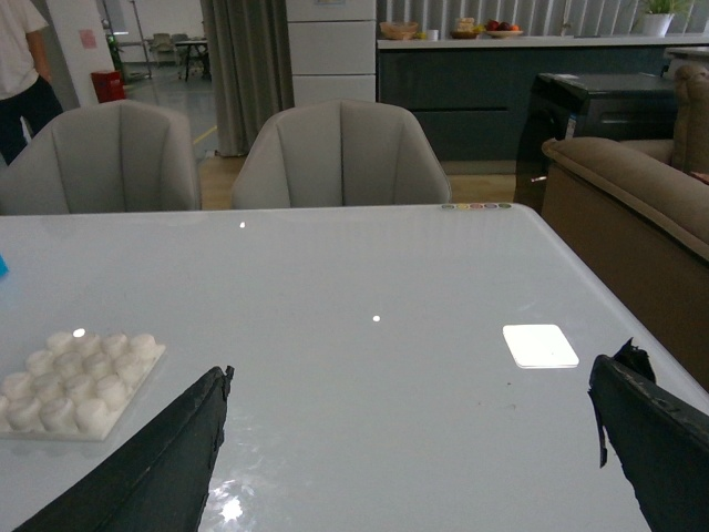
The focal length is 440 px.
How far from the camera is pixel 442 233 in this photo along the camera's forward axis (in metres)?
0.781

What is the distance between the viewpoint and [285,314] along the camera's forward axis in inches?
22.69

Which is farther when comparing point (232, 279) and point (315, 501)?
point (232, 279)

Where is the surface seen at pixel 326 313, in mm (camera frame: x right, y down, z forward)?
(-38, 55, 578)

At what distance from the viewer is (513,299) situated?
23.54 inches

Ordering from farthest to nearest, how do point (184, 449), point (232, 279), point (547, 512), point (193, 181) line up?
point (193, 181), point (232, 279), point (547, 512), point (184, 449)

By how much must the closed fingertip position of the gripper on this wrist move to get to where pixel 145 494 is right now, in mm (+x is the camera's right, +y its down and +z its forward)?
(-41, 12, -32)

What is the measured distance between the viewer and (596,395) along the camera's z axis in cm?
9.8

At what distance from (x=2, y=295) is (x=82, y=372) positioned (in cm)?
29.7

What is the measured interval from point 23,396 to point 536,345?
538 millimetres

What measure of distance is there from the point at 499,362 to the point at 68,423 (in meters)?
0.432

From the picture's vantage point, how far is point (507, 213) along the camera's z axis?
84.5cm

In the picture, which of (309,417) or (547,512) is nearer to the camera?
(547,512)

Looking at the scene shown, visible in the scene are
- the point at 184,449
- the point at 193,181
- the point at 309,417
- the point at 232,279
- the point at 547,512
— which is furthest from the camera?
the point at 193,181

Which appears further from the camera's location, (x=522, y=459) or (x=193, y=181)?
(x=193, y=181)

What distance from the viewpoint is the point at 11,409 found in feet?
1.321

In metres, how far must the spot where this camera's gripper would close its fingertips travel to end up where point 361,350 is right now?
0.416

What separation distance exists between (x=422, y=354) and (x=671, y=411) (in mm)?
434

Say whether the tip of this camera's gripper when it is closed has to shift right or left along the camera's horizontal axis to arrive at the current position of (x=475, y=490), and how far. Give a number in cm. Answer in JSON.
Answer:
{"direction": "right", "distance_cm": 9.1}

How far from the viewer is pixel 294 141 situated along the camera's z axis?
1.008m

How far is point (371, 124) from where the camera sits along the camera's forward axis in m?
1.014

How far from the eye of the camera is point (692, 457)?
0.236 ft

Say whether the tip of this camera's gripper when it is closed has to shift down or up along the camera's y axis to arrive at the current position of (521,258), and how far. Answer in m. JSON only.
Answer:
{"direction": "up", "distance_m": 0.042}

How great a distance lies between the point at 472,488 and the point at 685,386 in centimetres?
26.5

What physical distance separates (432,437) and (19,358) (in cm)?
46.8

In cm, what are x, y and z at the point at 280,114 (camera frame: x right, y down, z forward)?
(-17.5, -36.7, 103.1)

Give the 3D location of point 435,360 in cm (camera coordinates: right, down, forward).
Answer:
(9.0, 10.0, 49.5)
